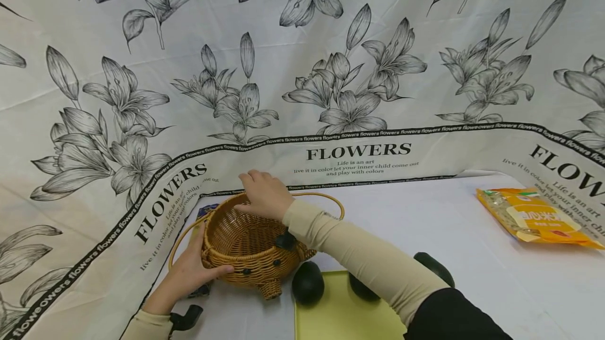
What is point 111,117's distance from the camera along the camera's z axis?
1.514ft

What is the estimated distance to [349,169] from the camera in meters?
0.72

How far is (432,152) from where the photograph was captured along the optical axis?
67.3 centimetres

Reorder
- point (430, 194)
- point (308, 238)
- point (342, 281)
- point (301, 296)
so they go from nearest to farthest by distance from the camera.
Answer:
1. point (308, 238)
2. point (301, 296)
3. point (342, 281)
4. point (430, 194)

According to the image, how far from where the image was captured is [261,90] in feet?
1.79

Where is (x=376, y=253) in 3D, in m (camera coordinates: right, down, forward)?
(0.110, 0.123, 0.302)

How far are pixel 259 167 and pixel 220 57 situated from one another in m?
0.34

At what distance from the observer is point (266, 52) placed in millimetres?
494

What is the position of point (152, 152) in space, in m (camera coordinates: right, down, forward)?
(-0.368, -0.051, 0.593)

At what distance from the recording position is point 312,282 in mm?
450

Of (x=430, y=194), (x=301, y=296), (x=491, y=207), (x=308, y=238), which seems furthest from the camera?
(x=430, y=194)

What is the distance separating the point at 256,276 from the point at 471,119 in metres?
0.67

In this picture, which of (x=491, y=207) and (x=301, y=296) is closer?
(x=301, y=296)

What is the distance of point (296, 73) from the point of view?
533mm

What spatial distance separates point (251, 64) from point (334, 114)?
0.24 m

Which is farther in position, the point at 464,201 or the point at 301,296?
the point at 464,201

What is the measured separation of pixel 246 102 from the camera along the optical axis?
22.66 inches

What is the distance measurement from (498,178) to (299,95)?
0.66 meters

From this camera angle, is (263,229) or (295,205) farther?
(263,229)

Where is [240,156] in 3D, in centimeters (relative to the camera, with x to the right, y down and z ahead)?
(-15.9, -4.5, 68.8)

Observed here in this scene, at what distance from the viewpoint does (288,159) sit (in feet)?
2.31

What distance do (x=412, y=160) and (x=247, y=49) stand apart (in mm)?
566

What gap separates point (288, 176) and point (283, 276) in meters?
0.36
